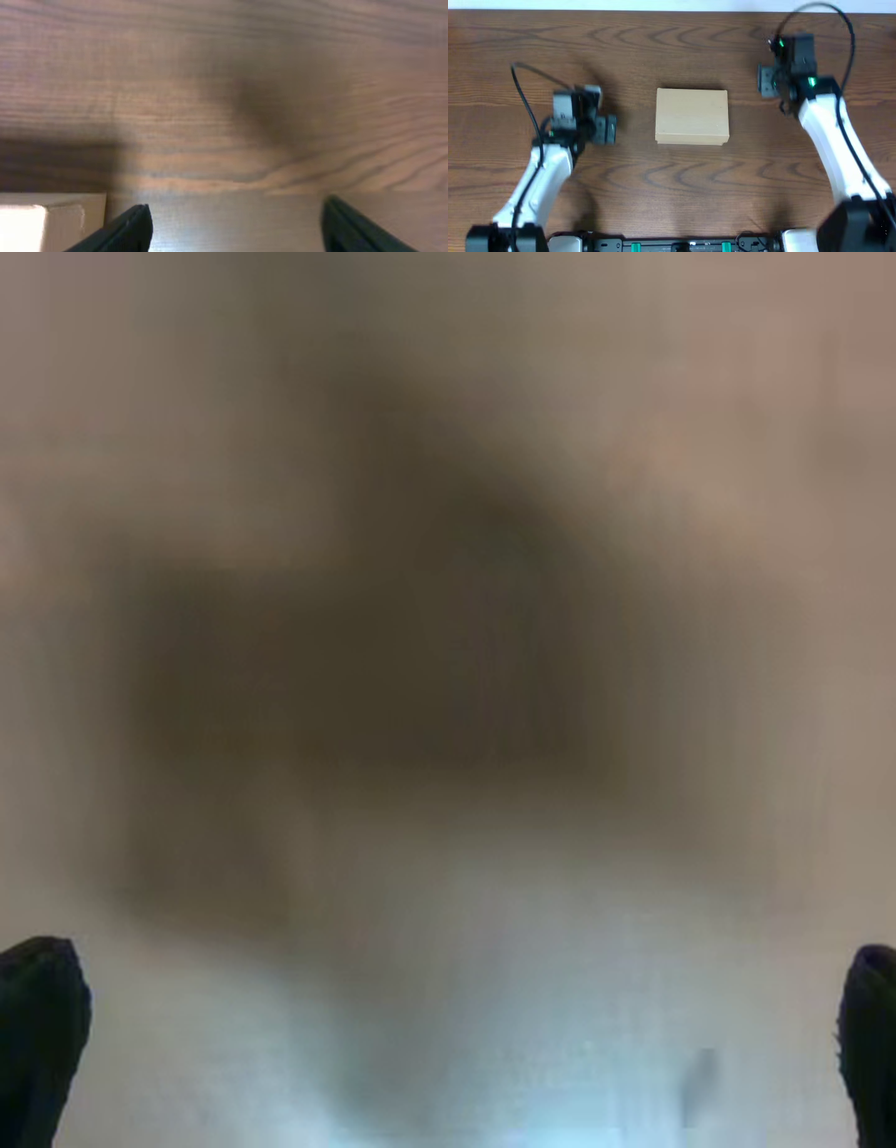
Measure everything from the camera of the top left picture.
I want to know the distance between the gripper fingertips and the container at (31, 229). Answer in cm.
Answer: 13.7
